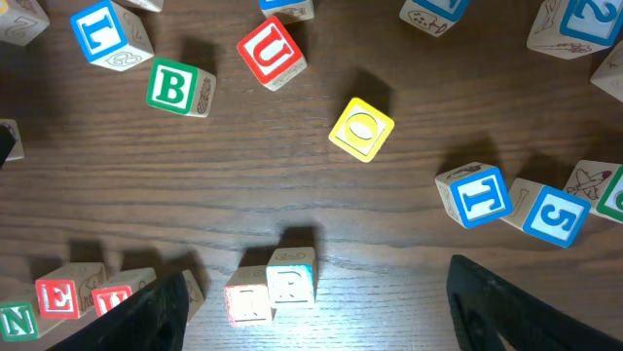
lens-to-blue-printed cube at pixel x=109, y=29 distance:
19.3 centimeters
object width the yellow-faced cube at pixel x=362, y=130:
2.9 centimeters
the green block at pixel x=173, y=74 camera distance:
19.4 centimeters
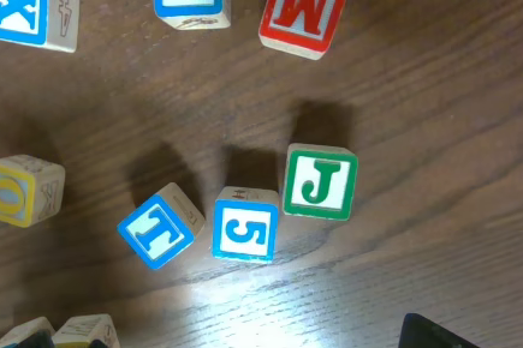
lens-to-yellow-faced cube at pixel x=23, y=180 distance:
19.9 centimeters
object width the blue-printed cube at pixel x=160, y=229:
3.8 centimeters
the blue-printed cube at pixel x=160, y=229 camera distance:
19.3 centimeters
